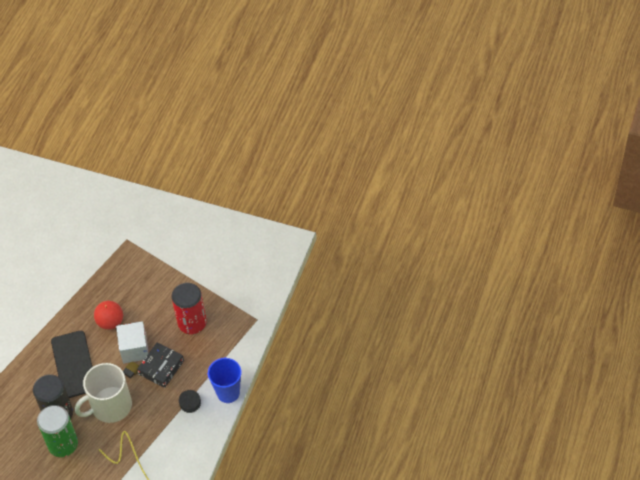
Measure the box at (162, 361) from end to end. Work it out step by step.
True size: about 8.3 cm
Endpoints: (150, 379), (171, 349)
Size in the image = sqrt((171 - 150)^2 + (379 - 349)^2) = 37 px
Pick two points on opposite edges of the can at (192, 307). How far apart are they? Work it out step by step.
True size: about 6.3 cm
Endpoints: (175, 311), (203, 305)
Size in the image = sqrt((203 - 175)^2 + (311 - 305)^2) = 29 px
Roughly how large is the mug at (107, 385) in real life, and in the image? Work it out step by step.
True size: about 12.4 cm
Endpoints: (100, 420), (112, 364)
Size in the image = sqrt((112 - 100)^2 + (420 - 364)^2) = 57 px
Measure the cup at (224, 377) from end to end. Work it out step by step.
True size: about 9.7 cm
Endpoints: (224, 358), (224, 402)
Size in the image = 402 - 358 = 44 px
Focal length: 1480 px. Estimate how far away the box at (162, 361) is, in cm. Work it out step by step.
Depth = focal length * true size / size in the image = 1480 * 8.3 / 37 = 332.0 cm
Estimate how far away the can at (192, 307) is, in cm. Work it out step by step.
Depth = focal length * true size / size in the image = 1480 * 6.3 / 29 = 321.5 cm
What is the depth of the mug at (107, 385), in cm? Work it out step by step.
Depth = focal length * true size / size in the image = 1480 * 12.4 / 57 = 322.0 cm
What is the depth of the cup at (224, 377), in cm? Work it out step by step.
Depth = focal length * true size / size in the image = 1480 * 9.7 / 44 = 326.3 cm
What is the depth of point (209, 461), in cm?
315.0
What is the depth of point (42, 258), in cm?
345.8
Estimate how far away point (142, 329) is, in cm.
327.1
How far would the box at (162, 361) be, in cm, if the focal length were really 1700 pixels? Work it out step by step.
Depth = focal length * true size / size in the image = 1700 * 8.3 / 37 = 381.4 cm
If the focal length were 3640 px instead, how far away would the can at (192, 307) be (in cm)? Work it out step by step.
Depth = focal length * true size / size in the image = 3640 * 6.3 / 29 = 790.8 cm
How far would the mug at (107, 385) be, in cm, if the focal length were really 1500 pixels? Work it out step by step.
Depth = focal length * true size / size in the image = 1500 * 12.4 / 57 = 326.3 cm
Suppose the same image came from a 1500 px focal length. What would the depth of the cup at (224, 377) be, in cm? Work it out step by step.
Depth = focal length * true size / size in the image = 1500 * 9.7 / 44 = 330.7 cm
